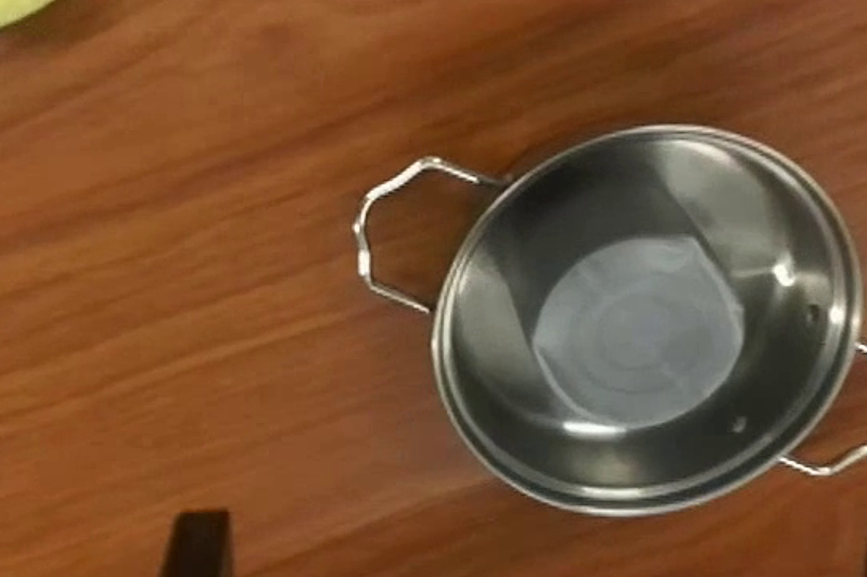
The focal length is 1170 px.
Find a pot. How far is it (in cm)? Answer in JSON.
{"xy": [645, 313], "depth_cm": 24.7}
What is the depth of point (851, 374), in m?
0.33
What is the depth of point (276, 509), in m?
0.35
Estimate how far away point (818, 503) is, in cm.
34.8
